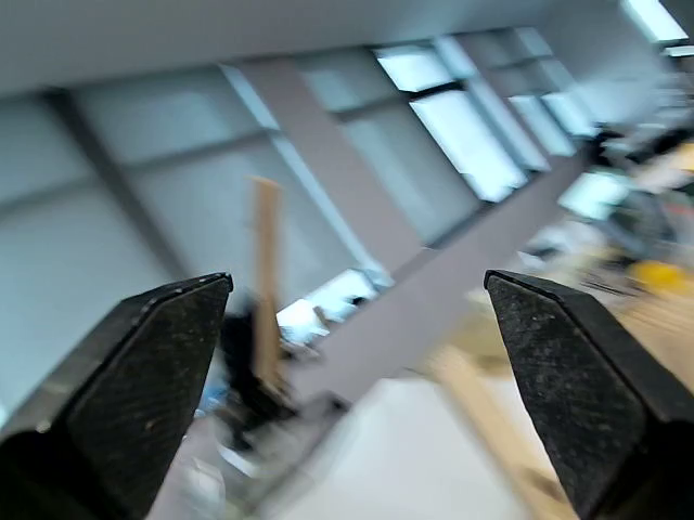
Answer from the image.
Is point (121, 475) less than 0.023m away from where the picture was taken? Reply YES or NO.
NO
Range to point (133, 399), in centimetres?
6.0cm
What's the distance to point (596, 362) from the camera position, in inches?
2.3in
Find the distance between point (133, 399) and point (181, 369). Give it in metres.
0.013m
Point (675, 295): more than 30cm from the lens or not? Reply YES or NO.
YES
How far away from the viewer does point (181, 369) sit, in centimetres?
7.3cm
